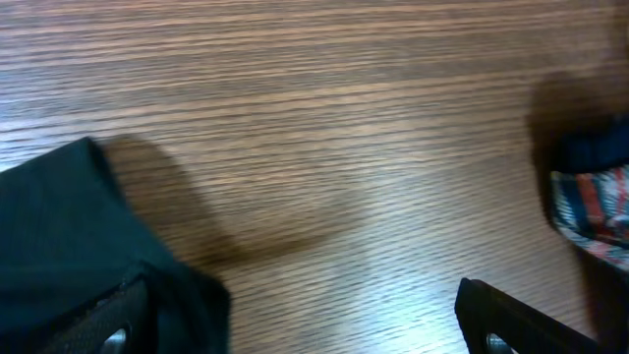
Distance of the point at (419, 92) from the lens? Answer in cm. Answer in a sentence.
The point at (419, 92) is at a depth of 12.7 centimeters.

The point at (320, 23) — depth? Answer in cm. Answer in a sentence.
The distance from the camera to the point at (320, 23) is 11.6 centimeters.

How far apart, point to point, are the point at (428, 155) and the point at (217, 332)? Answer in cm. Answer in a sentence.
In the real scene, the point at (428, 155) and the point at (217, 332) are separated by 10.5 centimeters, point to point.

Would you say the point at (217, 332) lies more than 30 centimeters from where the camera is? (Y/N)
N

